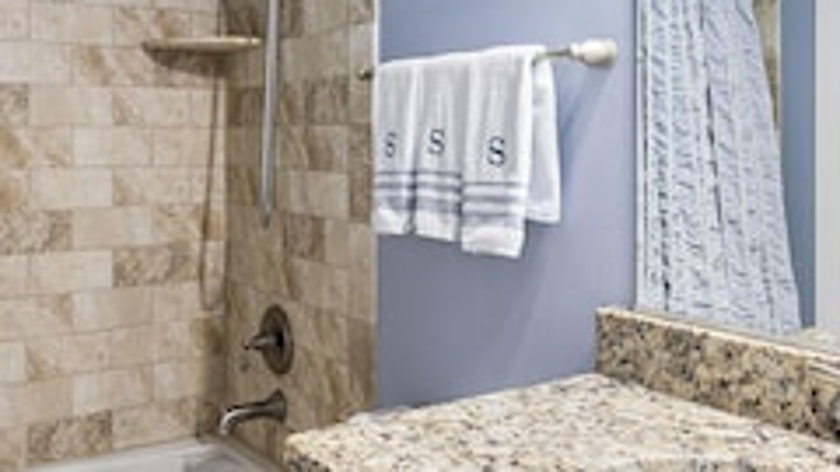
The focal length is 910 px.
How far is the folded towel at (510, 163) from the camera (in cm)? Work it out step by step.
Edge pixels: (520, 46), (509, 257)
Real size ≈ 34.6 cm
Apparent size = sqrt((520 - 509)^2 + (257 - 46)^2) = 211 px
Distance from the camera = focal length * real size / apparent size = 910 * 34.6 / 211 = 149.2 cm
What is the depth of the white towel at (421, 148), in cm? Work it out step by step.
Edge pixels: (416, 58), (416, 236)
Real size ≈ 32.7 cm
Apparent size = 236 - 58 = 178 px
Distance from the camera = focal length * real size / apparent size = 910 * 32.7 / 178 = 167.2 cm
